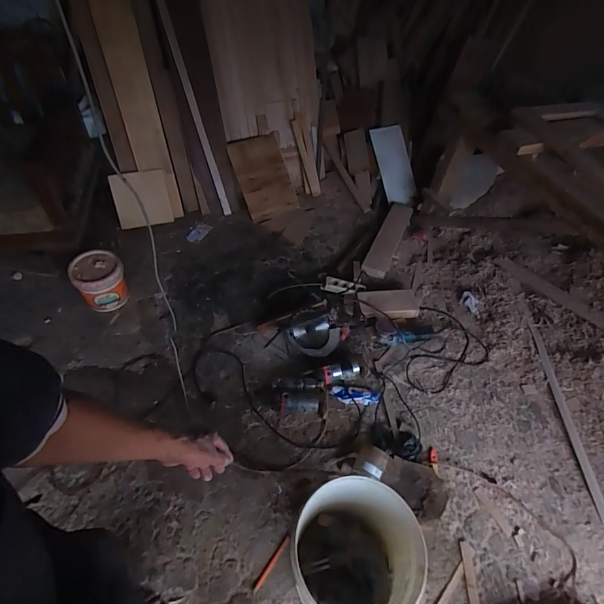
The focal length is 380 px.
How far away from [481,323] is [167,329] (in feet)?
4.546

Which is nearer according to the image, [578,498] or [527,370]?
[578,498]

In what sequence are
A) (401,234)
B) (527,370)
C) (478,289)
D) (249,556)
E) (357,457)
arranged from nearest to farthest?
(249,556)
(357,457)
(527,370)
(478,289)
(401,234)

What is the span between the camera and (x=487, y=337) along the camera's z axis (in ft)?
5.540

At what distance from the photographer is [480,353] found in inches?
64.80

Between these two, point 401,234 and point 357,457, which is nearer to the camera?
point 357,457

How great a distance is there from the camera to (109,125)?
67.55 inches

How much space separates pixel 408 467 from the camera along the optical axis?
1291mm

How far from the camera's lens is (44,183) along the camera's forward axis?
148.1 centimetres

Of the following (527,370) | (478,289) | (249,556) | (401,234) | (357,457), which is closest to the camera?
(249,556)

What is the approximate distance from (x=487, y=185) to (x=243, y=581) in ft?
6.892

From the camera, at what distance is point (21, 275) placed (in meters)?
1.694

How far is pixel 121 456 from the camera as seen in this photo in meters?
0.533

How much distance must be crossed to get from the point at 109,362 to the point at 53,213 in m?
0.625

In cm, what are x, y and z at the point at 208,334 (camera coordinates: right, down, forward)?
(-39.1, 13.6, 160.3)

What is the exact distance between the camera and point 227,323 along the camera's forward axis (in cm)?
164.2

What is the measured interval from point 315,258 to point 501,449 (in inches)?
45.67

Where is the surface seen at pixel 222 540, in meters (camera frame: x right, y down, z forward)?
(-0.241, 0.723, 1.158)

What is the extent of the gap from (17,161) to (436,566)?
6.713 feet

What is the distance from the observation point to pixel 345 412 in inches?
56.05

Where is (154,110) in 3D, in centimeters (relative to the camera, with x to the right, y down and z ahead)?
(-66.8, -86.7, 173.1)

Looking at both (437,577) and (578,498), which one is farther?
(578,498)

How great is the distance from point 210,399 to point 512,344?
4.205ft
